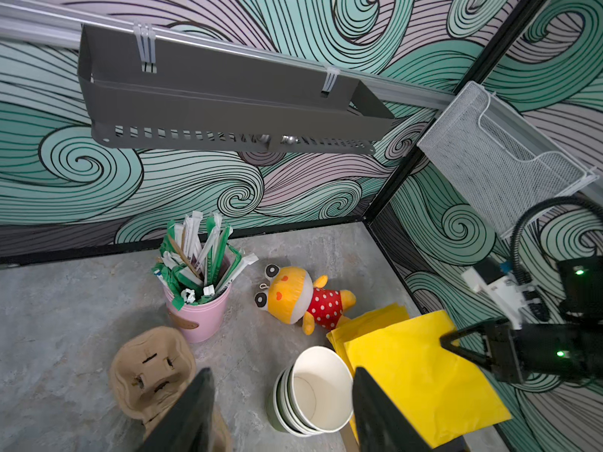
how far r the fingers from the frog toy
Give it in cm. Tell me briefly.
Estimated at 42.6 centimetres.
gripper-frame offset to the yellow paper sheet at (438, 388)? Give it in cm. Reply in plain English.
Looks like 24.6 centimetres to the right, 29.4 centimetres down and 18.7 centimetres forward.
